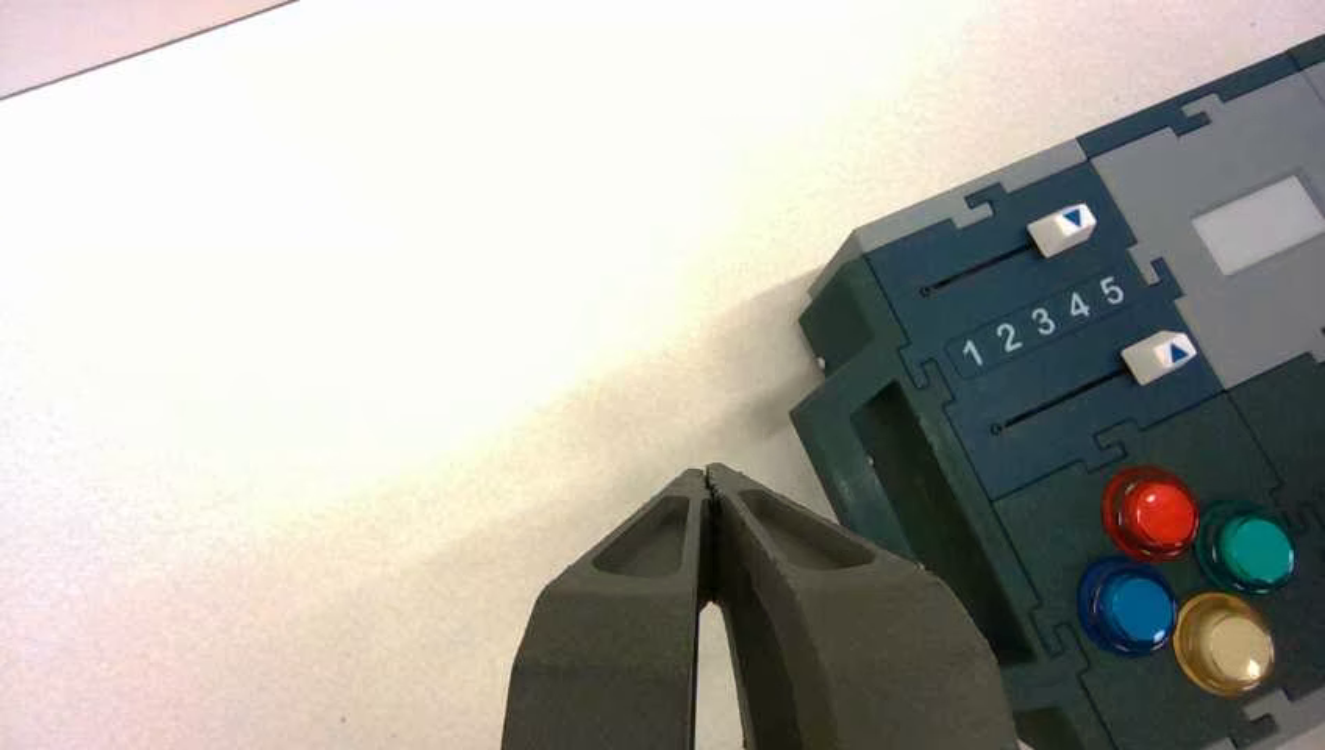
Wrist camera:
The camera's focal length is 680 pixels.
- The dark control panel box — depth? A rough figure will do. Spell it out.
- twenty-four centimetres
